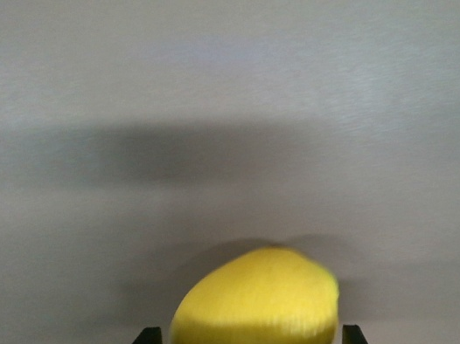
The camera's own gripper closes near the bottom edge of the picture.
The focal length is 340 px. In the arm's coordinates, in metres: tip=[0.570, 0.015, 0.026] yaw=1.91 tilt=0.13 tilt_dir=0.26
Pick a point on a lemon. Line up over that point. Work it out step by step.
Lemon: pixel (254, 339)
Spot straight below the gripper: (252, 333)
Gap right in the picture ≈ 0.002 m
Gap up in the picture ≈ 0.013 m
Picture right, in the arm's axes = (cos(yaw), sin(yaw)) = (cos(1.91), sin(1.91)) = (-0.333, 0.943)
Picture up, in the arm's axes = (-sin(yaw), cos(yaw)) = (-0.943, -0.333)
Move = gap right * picture right + gap up * picture up = 0.002 * (-0.333, 0.943) + 0.013 * (-0.943, -0.333) = (-0.013, -0.002) m
New position = tip + move = (0.570, 0.015) + (-0.013, -0.002) = (0.557, 0.013) m
Length of the move = sqrt((-0.013)^2 + (-0.002)^2) = 0.013 m
Lined up before the move (within 0.02 m)? 0.013 < 0.02, so yes
